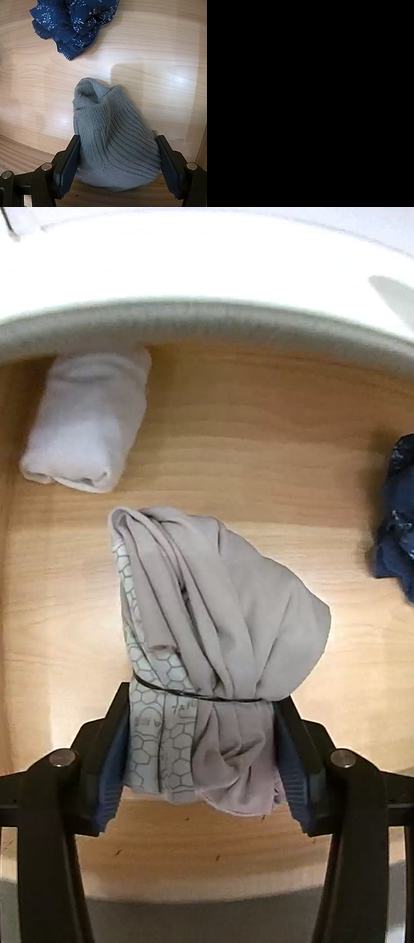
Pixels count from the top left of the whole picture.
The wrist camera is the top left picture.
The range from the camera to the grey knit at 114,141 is 9.5 cm.
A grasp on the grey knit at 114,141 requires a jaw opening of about 5.3 cm.
